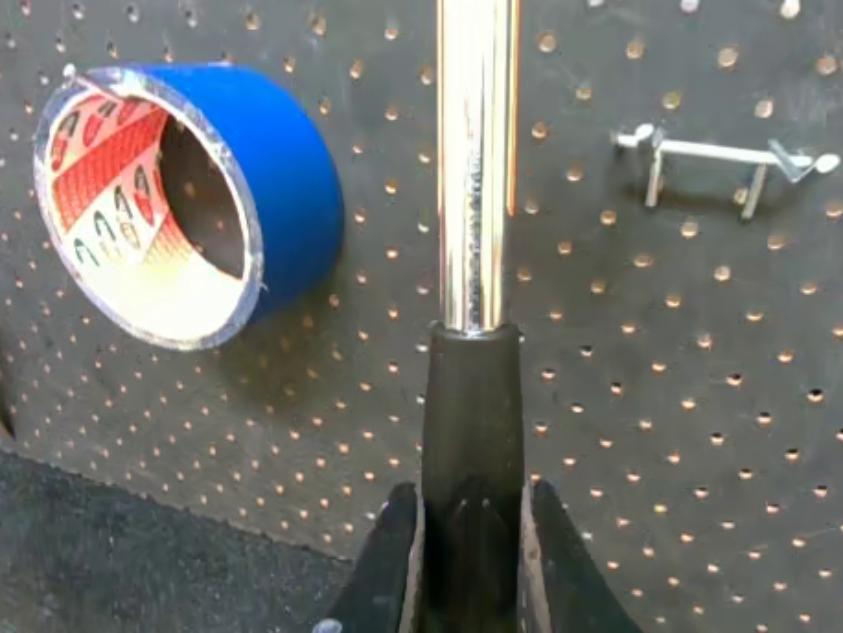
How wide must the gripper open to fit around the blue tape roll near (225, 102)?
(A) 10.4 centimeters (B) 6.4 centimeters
A
